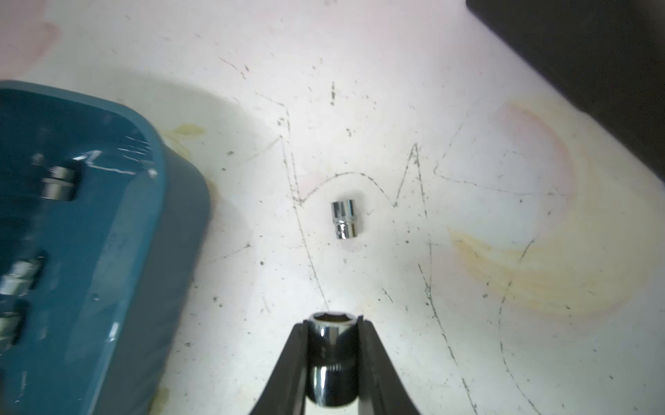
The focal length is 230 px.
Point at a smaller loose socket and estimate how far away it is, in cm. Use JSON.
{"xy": [344, 220], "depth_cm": 16.1}
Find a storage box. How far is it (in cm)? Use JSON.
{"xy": [90, 233], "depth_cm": 18.7}
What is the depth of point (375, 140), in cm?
18.7
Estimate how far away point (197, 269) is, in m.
0.180
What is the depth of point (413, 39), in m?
0.200
